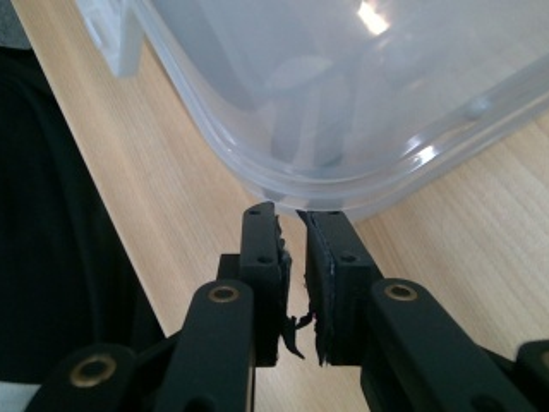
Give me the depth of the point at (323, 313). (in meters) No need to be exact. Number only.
0.08
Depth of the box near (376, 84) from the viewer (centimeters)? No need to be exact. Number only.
22
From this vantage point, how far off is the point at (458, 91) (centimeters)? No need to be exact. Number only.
21
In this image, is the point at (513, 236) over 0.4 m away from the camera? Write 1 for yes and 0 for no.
0
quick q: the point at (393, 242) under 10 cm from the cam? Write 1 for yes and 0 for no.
0
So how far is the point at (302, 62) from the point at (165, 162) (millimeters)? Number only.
103
